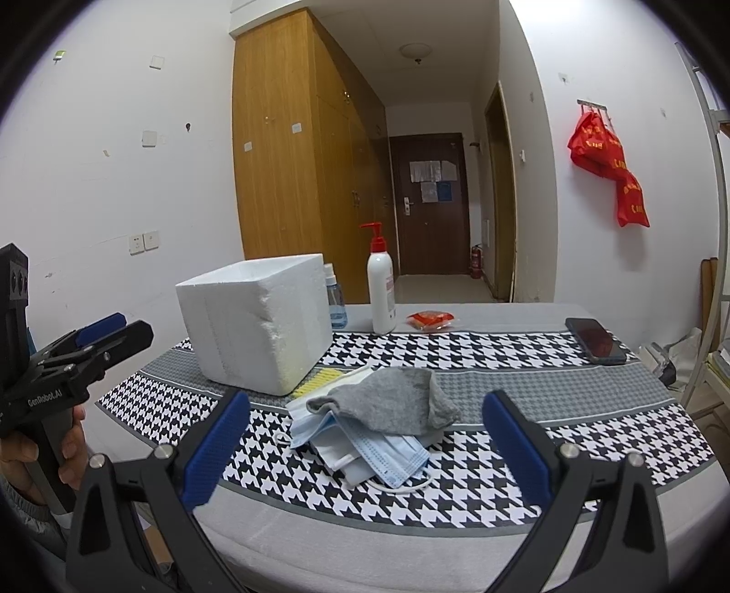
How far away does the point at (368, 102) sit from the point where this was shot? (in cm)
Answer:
I'd estimate 241.0 centimetres.
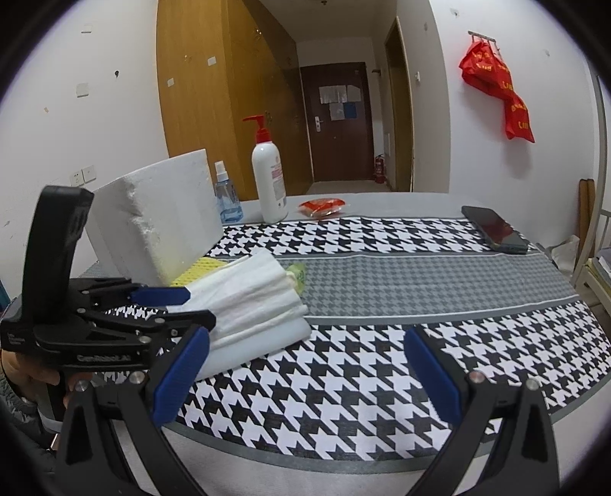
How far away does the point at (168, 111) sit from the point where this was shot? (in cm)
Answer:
I'd estimate 120.4 centimetres.
